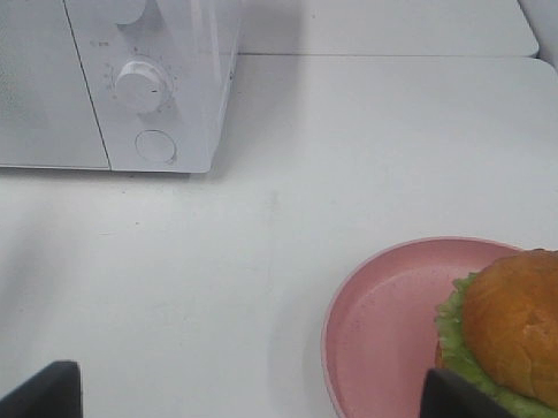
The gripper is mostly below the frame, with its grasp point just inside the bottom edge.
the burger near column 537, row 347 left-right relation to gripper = Right
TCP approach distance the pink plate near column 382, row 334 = 0.25 meters
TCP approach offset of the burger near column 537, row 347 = 0.13 meters
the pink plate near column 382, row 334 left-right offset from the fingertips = Right by 0.09 meters
